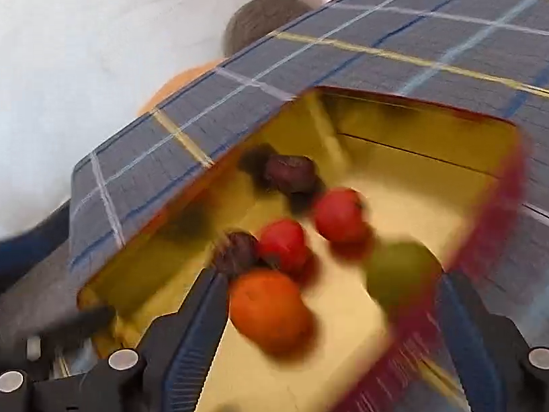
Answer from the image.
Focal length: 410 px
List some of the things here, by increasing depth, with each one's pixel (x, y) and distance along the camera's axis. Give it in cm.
- green fruit: [397, 273], 19.2 cm
- orange fruit: [267, 307], 19.4 cm
- red fruit: [283, 242], 23.0 cm
- red fruit: [339, 216], 23.3 cm
- dark purple fruit: [236, 253], 23.8 cm
- dark purple fruit: [288, 174], 28.0 cm

